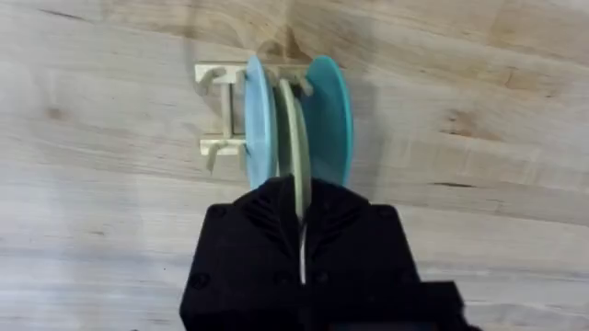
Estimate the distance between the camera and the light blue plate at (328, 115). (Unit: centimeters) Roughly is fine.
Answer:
approx. 24 cm
